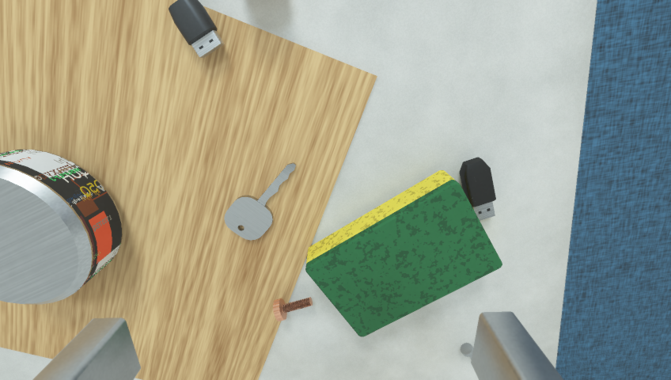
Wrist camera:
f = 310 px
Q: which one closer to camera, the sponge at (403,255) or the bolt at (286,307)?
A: sponge
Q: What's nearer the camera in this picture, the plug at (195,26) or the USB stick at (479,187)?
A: plug
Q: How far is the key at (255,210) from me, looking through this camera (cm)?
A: 19.1
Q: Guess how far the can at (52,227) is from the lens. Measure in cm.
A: 15.7
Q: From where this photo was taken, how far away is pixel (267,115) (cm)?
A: 17.4
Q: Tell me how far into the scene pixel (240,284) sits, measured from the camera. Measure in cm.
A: 21.4
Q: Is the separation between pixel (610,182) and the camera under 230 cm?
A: yes
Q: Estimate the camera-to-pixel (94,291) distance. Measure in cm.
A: 21.4
